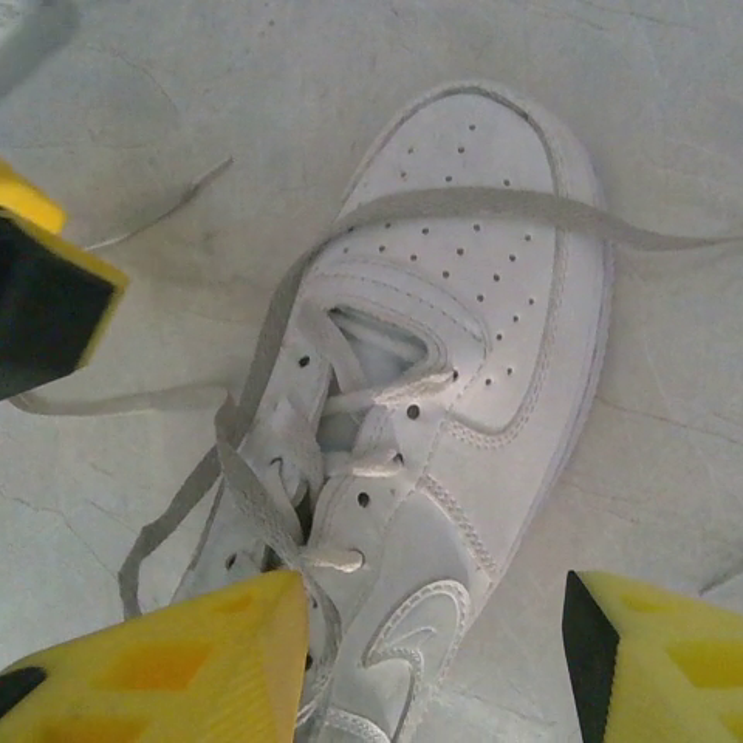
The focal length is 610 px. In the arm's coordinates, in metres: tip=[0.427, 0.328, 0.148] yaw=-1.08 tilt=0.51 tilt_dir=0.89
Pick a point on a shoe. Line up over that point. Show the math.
Shoe: pixel (404, 449)
Where the gripper would land: (497, 497)
Gap right in the image: about -0.022 m
Gap up in the image: about 0.015 m
Image right, in the arm's axes = (cos(yaw), sin(yaw)) = (cos(-1.08), sin(-1.08)) = (0.471, -0.882)
Image up, in the arm's axes = (-sin(yaw), cos(yaw)) = (0.882, 0.471)
Move = gap right * image right + gap up * image up = -0.022 * (0.471, -0.882) + 0.015 * (0.882, 0.471) = (0.003, 0.026) m
Goal = tip + move = (0.427, 0.328) + (0.003, 0.026) = (0.430, 0.354) m
Distance to move = sqrt(0.003^2 + 0.026^2) = 0.026 m
Lined up to begin with (within 0.02 m)? 0.026 >= 0.02, so no
